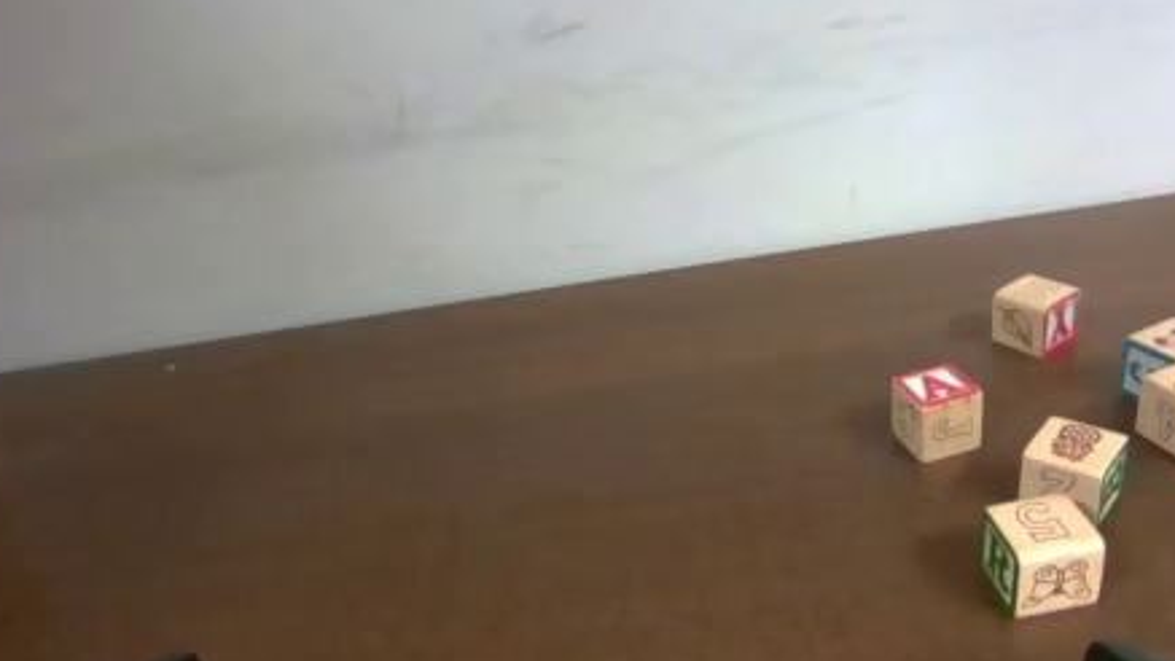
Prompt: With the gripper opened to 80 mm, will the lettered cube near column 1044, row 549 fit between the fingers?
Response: yes

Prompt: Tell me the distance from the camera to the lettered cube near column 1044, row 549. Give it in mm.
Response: Its depth is about 298 mm.

